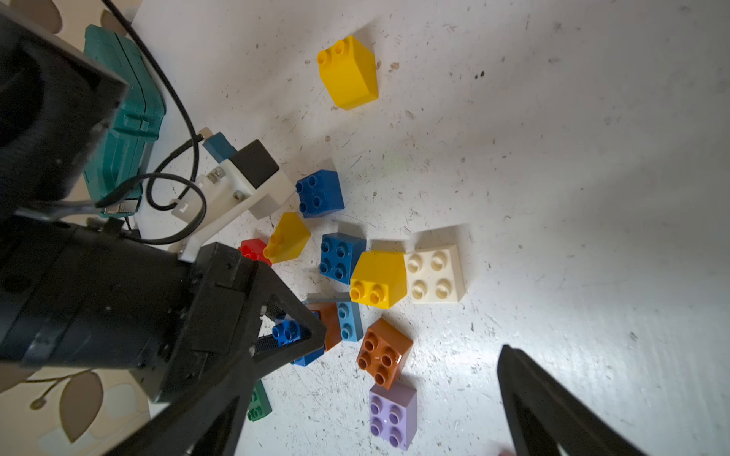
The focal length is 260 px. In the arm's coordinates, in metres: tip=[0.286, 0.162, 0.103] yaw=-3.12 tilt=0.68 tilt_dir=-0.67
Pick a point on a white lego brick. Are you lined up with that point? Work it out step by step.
White lego brick: at (434, 277)
Where the gripper would land if it went straight down: (438, 303)
Gap right in the image ≈ -0.003 m
Gap up in the image ≈ 0.014 m
Image right, in the arm's axes = (cos(yaw), sin(yaw)) = (cos(-3.12), sin(-3.12)) = (-1.000, -0.022)
Image up, in the arm's axes = (-sin(yaw), cos(yaw)) = (0.022, -1.000)
Move = gap right · image right + gap up · image up = -0.003 · (-1.000, -0.022) + 0.014 · (0.022, -1.000) = (0.003, -0.014) m
New position = tip + move = (0.286, 0.162) + (0.003, -0.014) = (0.289, 0.148) m
Distance to move = √(0.003² + (-0.014)²) = 0.014 m
Lined up (within 0.02 m)? 0.014 < 0.02, so yes
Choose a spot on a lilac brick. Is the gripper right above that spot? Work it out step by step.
Lilac brick: at (394, 404)
Where the gripper would land if it went straight down: (438, 303)
Gap right in the image ≈ -0.032 m
Gap up in the image ≈ -0.076 m
Image right, in the arm's axes = (cos(yaw), sin(yaw)) = (cos(-3.12), sin(-3.12)) = (-1.000, -0.022)
Image up, in the arm's axes = (-sin(yaw), cos(yaw)) = (0.022, -1.000)
Move = gap right · image right + gap up · image up = -0.032 · (-1.000, -0.022) + (-0.076) · (0.022, -1.000) = (0.030, 0.077) m
New position = tip + move = (0.286, 0.162) + (0.030, 0.077) = (0.316, 0.239) m
Distance to move = √(0.030² + 0.077²) = 0.083 m
Lined up (within 0.02 m)? 0.083 ≥ 0.02, so no
